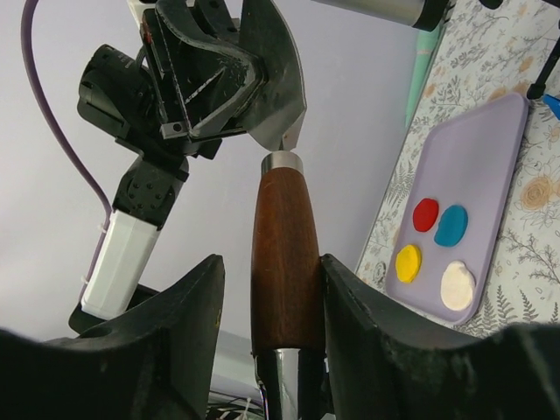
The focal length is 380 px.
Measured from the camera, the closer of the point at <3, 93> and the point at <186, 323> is the point at <186, 323>.
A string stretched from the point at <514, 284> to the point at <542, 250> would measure 0.05m.
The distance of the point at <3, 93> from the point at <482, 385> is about 0.96m.
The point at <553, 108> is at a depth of 0.40m.
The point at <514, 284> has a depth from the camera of 0.41m.
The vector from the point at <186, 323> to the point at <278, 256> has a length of 0.05m.
